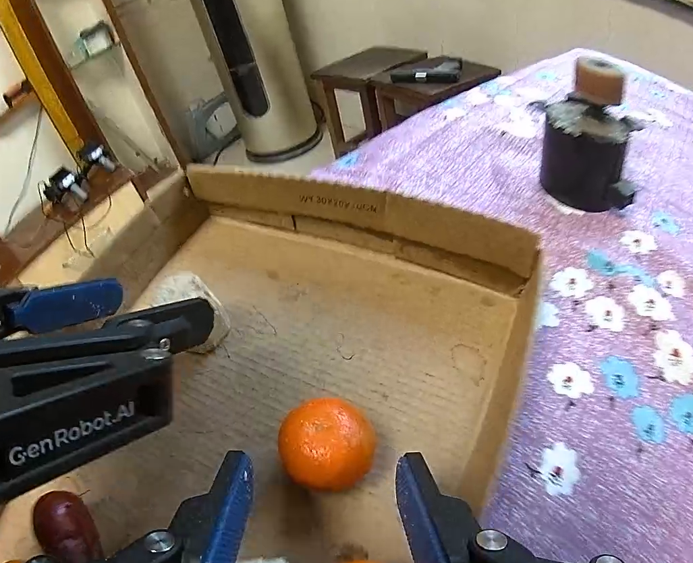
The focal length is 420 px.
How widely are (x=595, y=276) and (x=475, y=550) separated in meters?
0.173

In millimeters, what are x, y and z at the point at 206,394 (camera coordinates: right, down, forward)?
(-62, 49, 172)

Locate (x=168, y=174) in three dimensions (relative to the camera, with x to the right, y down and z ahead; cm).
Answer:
(-82.7, -53.5, 181.2)

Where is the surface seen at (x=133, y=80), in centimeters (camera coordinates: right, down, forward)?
(-89.2, -92.8, 150.4)

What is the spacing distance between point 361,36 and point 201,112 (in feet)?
2.865

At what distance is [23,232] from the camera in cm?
138.6

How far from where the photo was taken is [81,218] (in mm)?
1324

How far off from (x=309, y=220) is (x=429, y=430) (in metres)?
0.128

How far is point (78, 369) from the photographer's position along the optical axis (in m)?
0.081

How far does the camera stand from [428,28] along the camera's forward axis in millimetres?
1289

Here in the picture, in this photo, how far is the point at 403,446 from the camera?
14.9 cm

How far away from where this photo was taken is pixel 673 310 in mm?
169

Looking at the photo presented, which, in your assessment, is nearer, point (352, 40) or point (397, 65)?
point (397, 65)

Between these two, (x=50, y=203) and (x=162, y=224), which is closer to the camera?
(x=162, y=224)

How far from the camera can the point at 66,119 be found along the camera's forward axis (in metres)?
1.390

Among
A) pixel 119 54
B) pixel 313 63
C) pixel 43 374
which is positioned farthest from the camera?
pixel 313 63

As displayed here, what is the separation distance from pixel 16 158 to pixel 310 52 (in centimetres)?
142.0

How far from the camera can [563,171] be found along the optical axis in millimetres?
228

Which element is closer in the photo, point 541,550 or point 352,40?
point 541,550

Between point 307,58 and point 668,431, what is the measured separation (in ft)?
6.776

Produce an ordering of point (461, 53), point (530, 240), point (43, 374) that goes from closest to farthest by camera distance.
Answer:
point (43, 374)
point (530, 240)
point (461, 53)

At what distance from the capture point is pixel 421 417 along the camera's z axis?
156 mm

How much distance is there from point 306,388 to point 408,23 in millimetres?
1567
